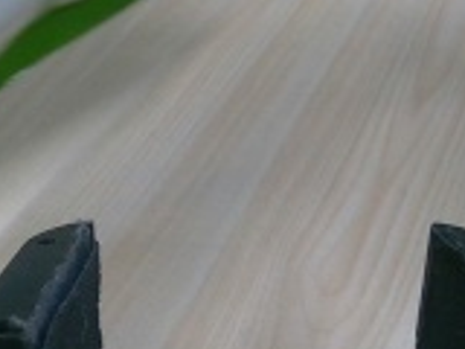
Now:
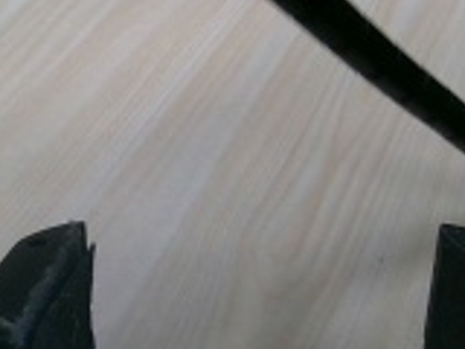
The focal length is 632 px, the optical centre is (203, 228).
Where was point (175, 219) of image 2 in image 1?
[218, 241]
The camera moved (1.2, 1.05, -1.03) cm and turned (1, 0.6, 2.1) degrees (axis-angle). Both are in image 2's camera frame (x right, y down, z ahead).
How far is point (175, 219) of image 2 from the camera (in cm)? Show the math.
Same point in image 1: (218, 241)
Lens distortion: small
Corrected for the turn = (218, 241) rotated by (-1, -0.6, -2.1) degrees = (212, 252)
Disparity in x = 212 − 175 = 37 px
Pixels from centre = 212 − 203 = 9 px
Depth = (focal length × move right − pixels from centre × move ahead) ÷ disparity = (632 × 1.2 − 9 × (-1.03)) ÷ 37 = (758.4 − (-9.27)) ÷ 37 = 767.67 ÷ 37 = 20.7 cm
